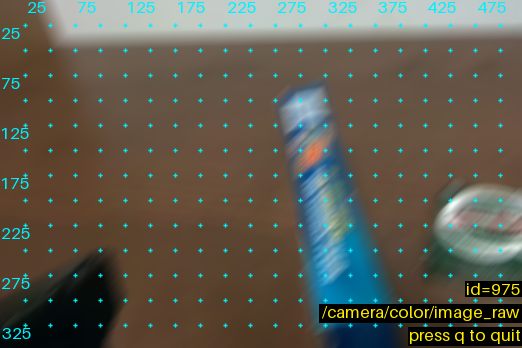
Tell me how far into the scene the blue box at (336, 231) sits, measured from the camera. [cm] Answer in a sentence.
The blue box at (336, 231) is at a depth of 18.6 cm.
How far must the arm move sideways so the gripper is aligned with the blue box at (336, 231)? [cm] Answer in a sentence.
The left/right displacement of the blue box at (336, 231) relative to the tool tip is 0.5 cm to the right.
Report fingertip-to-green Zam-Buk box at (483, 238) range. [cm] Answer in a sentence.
Right now, the green Zam-Buk box at (483, 238) is 20.8 cm from the gripper tips.
